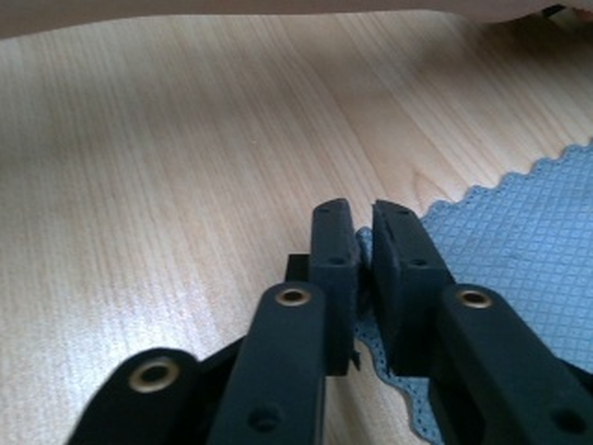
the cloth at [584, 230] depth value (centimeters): 12
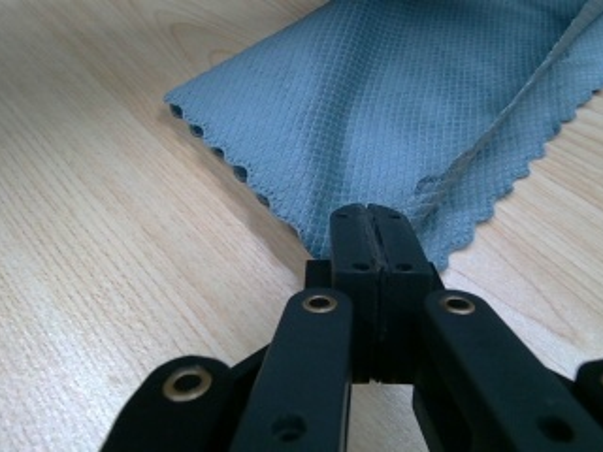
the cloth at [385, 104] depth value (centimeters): 16
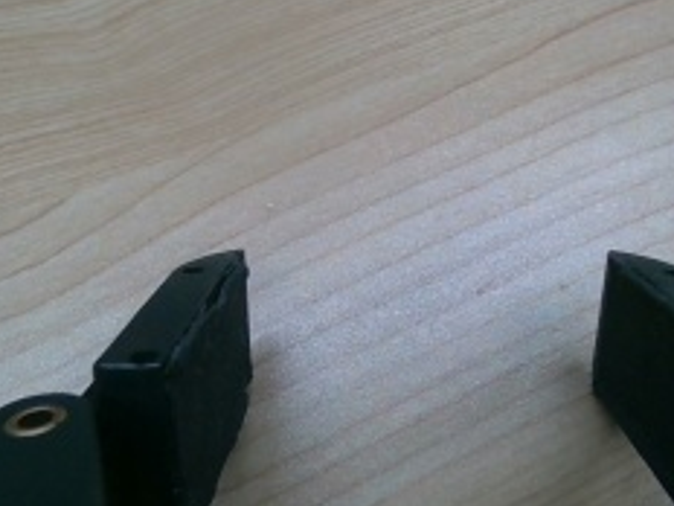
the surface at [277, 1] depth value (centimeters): 16
